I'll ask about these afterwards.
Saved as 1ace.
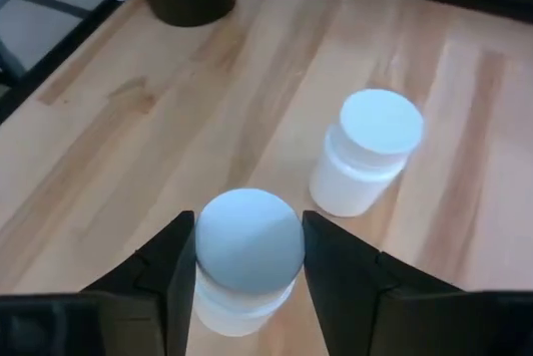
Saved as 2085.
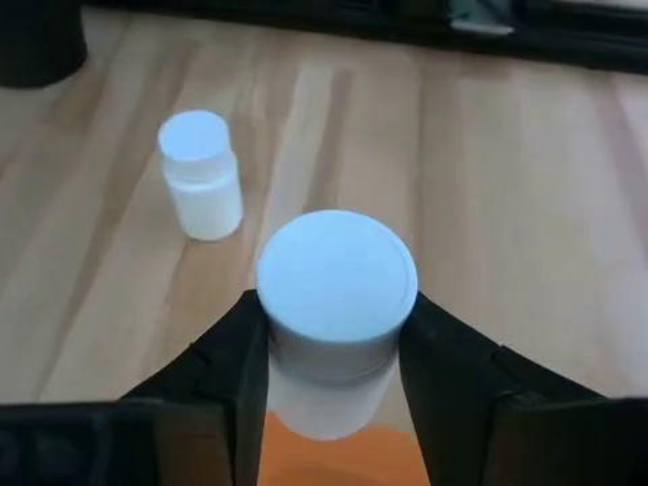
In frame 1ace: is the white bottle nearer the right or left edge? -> Right.
